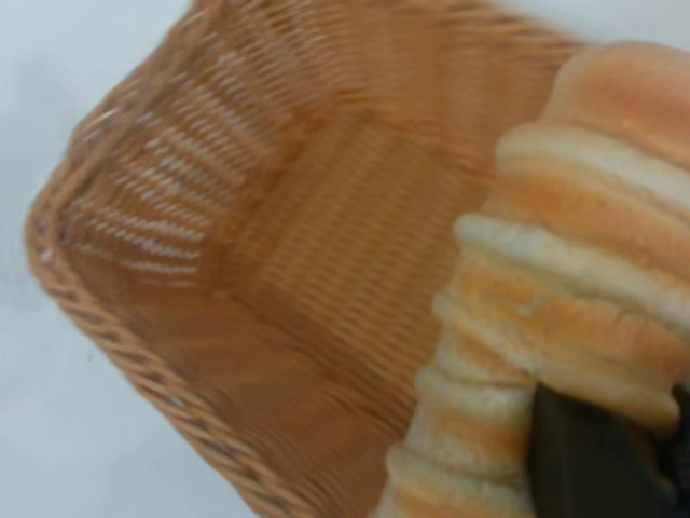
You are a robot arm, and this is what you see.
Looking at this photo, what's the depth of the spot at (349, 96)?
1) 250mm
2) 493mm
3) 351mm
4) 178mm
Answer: 3
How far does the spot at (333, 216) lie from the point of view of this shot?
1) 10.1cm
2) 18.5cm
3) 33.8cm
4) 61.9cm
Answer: 3
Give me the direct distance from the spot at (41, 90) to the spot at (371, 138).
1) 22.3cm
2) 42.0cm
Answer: 1
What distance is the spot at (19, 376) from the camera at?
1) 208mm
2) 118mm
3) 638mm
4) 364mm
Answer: 4
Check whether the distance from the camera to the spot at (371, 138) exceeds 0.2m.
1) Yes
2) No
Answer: 1
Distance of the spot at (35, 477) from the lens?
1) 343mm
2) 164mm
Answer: 1
